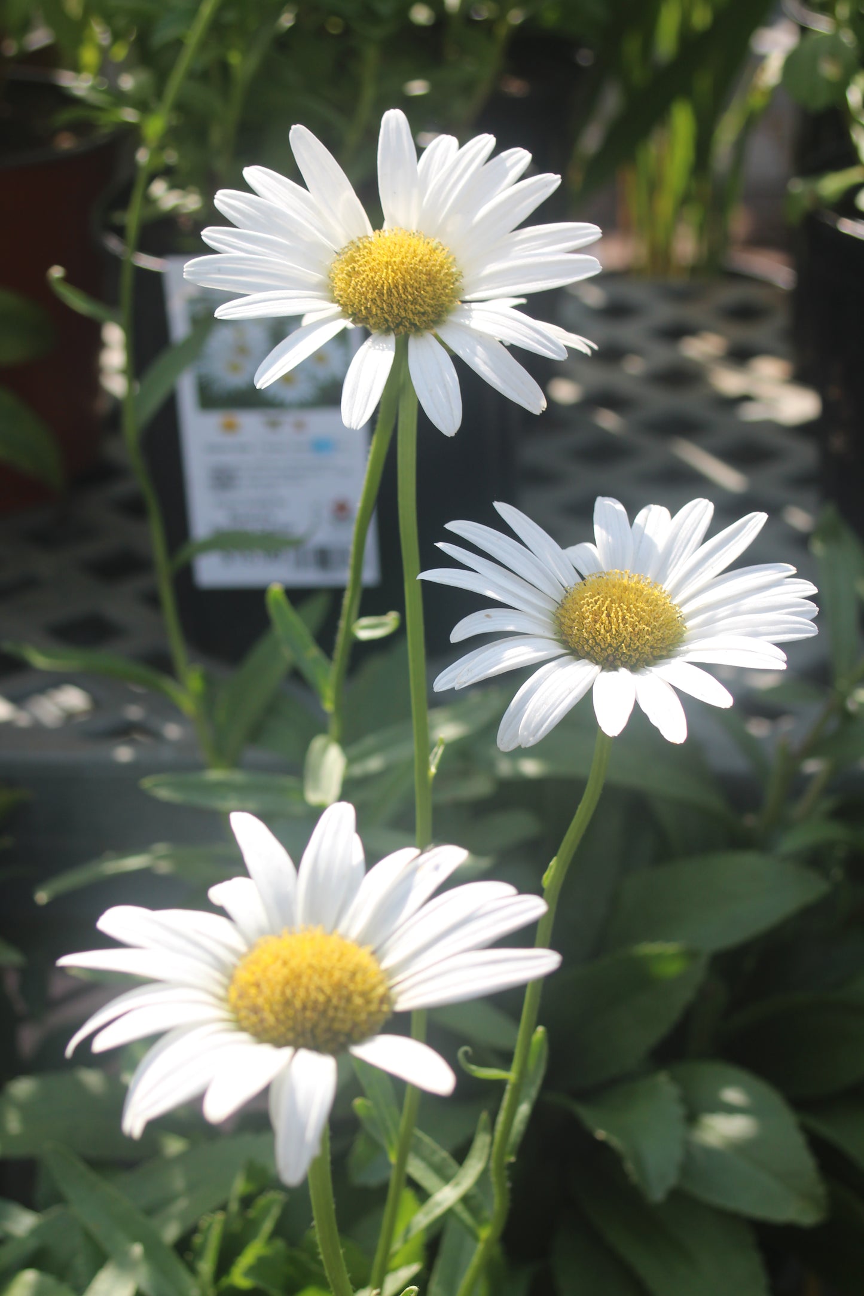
[INFO] nearest to cam (the yellow pollen disc near (310, 992)|the green leaf near (710, 899)): yellow pollen disc
[INFO] depth at the point at (754, 1055) (mm): 573
[INFO] depth to the point at (744, 626) (mm): 372
[INFO] distance between the green leaf near (710, 899) and the yellow pollen disc near (310, 992) (mm): 233
[INFO] how much farther the point at (673, 833) is than the point at (446, 329) (mm): 223
